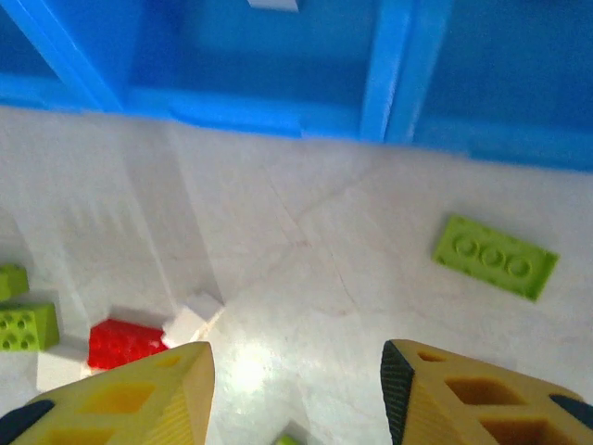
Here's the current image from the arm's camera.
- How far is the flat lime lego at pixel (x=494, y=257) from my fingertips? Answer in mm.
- 175 millimetres
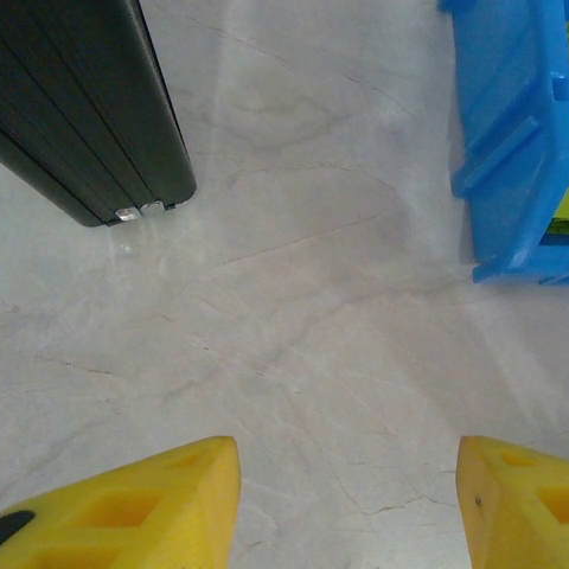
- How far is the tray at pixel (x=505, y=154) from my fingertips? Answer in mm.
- 188 millimetres
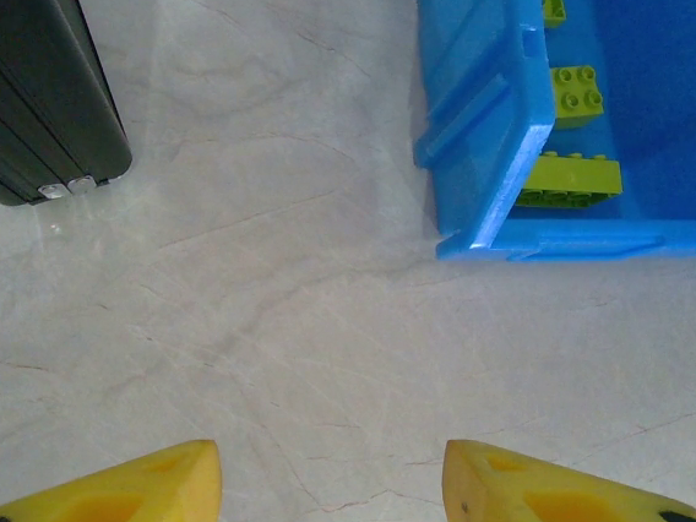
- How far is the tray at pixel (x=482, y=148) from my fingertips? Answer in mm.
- 171 millimetres
